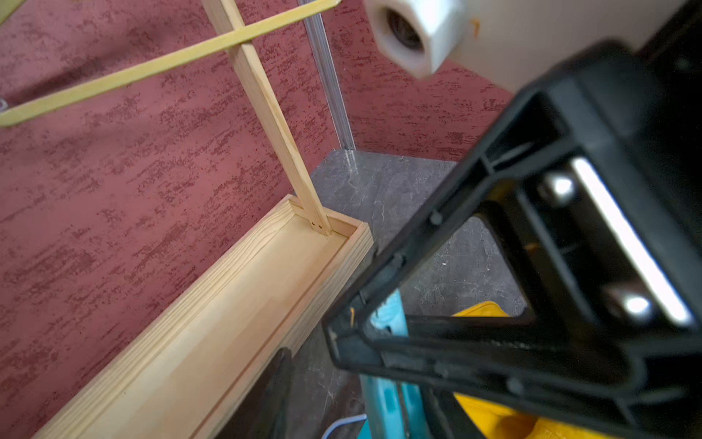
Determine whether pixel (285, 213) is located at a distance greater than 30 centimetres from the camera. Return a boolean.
True

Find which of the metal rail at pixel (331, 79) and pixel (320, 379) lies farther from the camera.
metal rail at pixel (331, 79)

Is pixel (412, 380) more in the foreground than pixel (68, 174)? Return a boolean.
True

